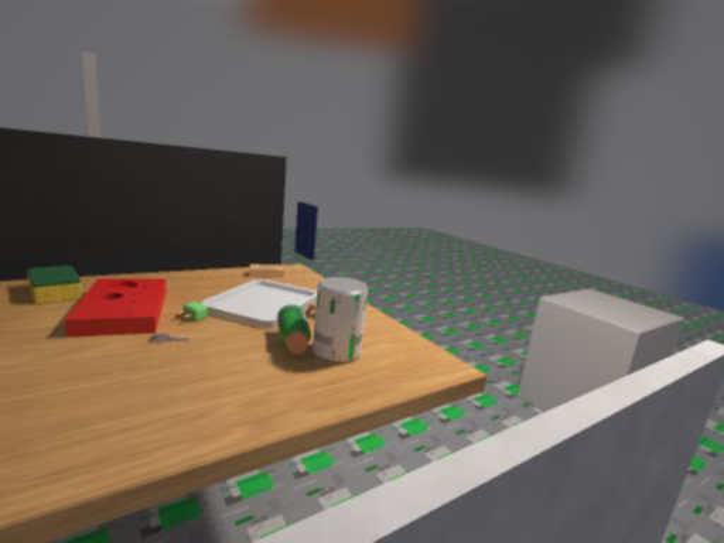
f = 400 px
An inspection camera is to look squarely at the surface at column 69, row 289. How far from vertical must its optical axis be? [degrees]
~88°

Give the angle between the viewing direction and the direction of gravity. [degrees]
~75°

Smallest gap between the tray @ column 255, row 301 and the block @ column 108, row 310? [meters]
~0.06 m

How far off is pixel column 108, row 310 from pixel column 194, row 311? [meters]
~0.12 m

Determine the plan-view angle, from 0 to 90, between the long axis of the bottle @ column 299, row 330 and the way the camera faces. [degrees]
~17°

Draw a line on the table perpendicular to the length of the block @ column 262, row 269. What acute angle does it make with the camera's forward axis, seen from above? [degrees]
~15°

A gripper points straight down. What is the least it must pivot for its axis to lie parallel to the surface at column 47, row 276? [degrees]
~89°

